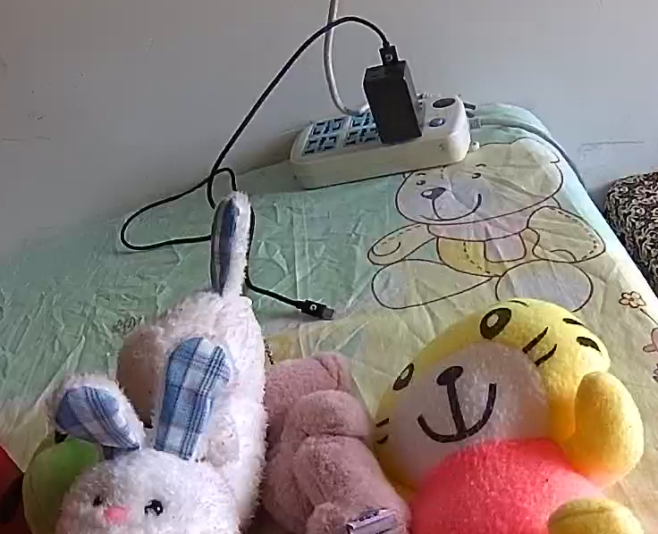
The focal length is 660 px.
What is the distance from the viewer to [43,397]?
0.492 meters

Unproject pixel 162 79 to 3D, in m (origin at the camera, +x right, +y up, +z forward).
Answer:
(-0.170, 0.194, 0.646)

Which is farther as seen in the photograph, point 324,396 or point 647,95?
point 647,95

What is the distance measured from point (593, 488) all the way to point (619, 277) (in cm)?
22.2

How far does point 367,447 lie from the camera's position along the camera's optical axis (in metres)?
0.290

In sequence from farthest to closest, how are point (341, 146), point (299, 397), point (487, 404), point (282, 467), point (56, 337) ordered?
point (341, 146)
point (56, 337)
point (299, 397)
point (282, 467)
point (487, 404)

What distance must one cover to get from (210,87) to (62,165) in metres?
0.185

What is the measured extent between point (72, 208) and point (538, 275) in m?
0.516

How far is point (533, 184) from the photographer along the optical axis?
0.531 meters

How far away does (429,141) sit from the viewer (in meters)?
0.581

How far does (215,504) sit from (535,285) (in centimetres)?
27.7

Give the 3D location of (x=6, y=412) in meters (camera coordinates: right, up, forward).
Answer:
(-0.267, -0.107, 0.493)

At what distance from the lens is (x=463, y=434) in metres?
0.263

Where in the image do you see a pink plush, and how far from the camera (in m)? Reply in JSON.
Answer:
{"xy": [328, 461], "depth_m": 0.273}

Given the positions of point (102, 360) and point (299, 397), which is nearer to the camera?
point (299, 397)

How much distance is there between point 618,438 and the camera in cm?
23.4

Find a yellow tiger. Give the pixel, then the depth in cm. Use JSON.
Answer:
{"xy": [498, 452], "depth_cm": 25.2}

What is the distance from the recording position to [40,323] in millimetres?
590

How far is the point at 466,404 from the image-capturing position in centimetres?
27.0
